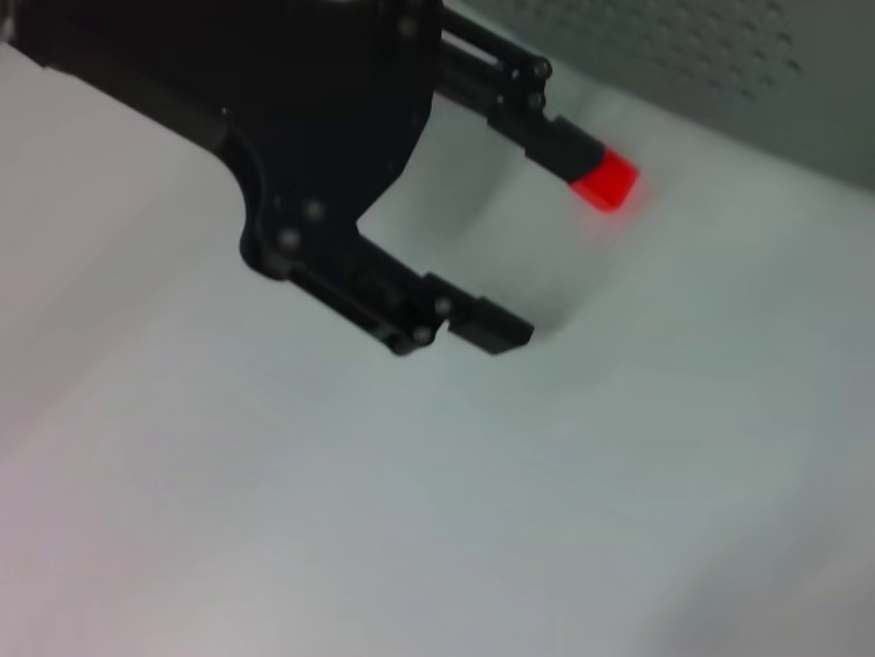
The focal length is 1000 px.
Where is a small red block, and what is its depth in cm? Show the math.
Position in the image: (607, 182)
Edge pixels: (589, 204), (625, 161)
Apparent size = sqrt((625 - 589)**2 + (204 - 161)**2) = 56 px
True size ~ 1.8 cm
Distance = focal length * true size / apparent size = 1000 * 1.8 / 56 = 32.1 cm
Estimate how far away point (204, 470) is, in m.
0.347
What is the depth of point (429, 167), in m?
0.365
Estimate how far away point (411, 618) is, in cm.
28.8
